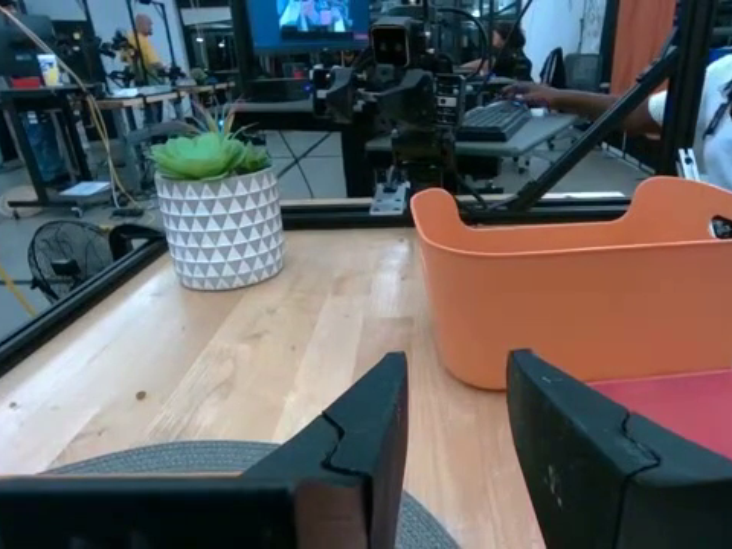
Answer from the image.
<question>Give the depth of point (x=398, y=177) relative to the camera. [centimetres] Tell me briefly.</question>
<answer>I'd say 88.3 centimetres.</answer>
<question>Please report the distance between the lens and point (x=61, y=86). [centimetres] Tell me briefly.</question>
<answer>345.5 centimetres from the camera.</answer>
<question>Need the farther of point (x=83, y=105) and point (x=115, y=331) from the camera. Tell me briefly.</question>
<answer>That's point (x=83, y=105).</answer>
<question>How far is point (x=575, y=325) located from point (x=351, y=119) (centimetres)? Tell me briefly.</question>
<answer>Approximately 34.8 centimetres.</answer>
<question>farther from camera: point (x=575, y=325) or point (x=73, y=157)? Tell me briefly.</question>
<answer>Point (x=73, y=157) is the more distant one.</answer>
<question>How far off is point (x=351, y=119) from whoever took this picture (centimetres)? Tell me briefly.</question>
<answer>I'd estimate 54.9 centimetres.</answer>
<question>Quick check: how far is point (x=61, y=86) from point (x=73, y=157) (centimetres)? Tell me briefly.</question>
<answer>Roughly 52.0 centimetres in a straight line.</answer>
